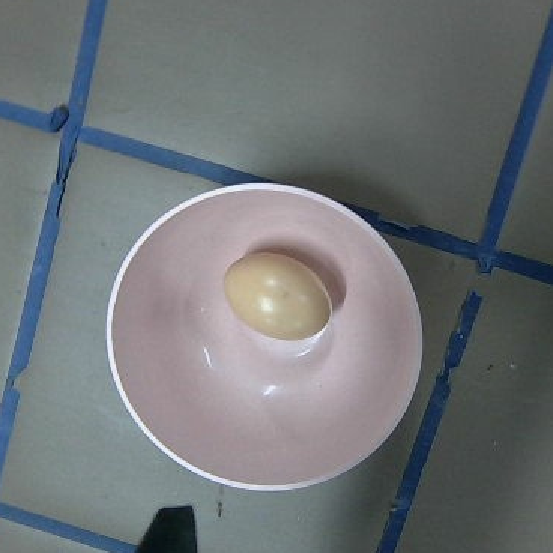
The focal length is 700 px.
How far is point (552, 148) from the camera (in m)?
0.34
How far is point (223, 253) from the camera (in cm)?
34.4
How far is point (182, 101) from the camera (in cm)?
36.0
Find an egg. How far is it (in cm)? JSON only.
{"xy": [274, 292], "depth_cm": 33.8}
